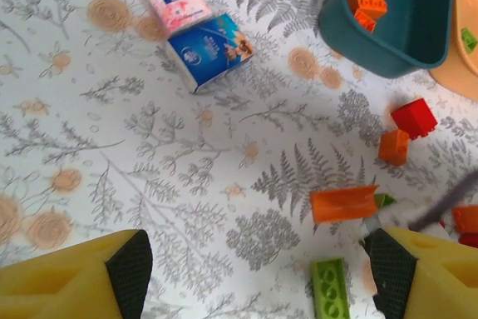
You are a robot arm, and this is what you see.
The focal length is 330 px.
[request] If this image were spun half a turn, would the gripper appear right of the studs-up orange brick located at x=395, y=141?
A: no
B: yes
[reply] B
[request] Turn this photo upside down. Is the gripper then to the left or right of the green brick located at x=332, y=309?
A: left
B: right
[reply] B
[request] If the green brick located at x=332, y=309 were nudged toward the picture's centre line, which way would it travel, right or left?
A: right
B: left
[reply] B
